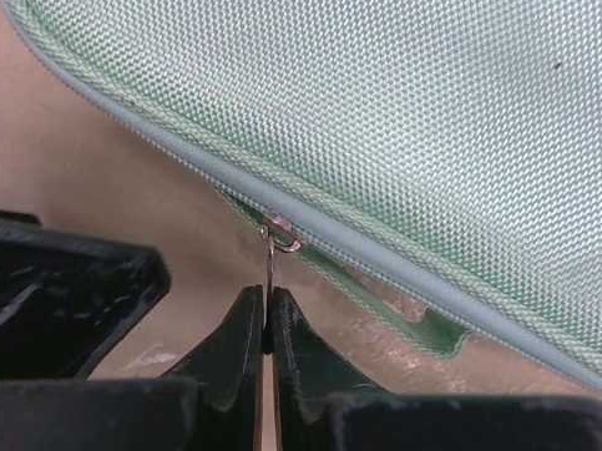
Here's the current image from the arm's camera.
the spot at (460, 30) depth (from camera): 0.116 meters.
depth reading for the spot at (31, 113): 0.207 meters.
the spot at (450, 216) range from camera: 0.115 meters.
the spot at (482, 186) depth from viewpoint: 0.115 meters.
